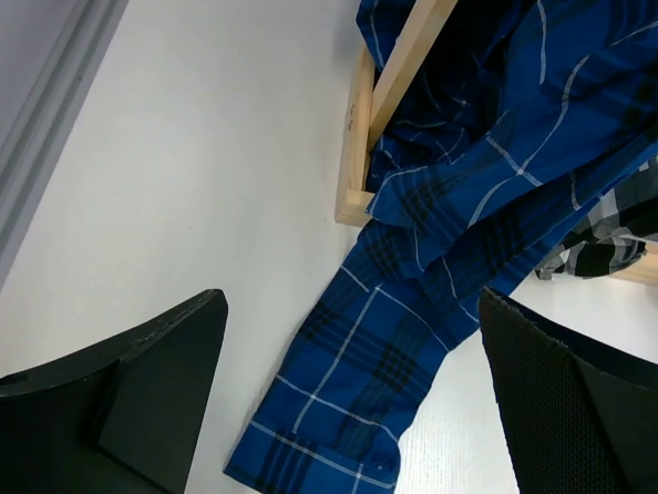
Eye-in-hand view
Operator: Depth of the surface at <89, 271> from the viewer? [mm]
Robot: Roughly 399 mm.
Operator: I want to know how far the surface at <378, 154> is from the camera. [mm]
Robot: Roughly 468 mm.
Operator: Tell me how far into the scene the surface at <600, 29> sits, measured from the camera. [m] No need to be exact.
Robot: Roughly 0.20 m.
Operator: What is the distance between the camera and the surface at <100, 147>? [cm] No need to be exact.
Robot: Roughly 44 cm.
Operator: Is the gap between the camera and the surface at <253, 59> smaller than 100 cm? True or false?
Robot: True.
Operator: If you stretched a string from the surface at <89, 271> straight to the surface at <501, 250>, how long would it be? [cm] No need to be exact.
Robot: Roughly 35 cm.
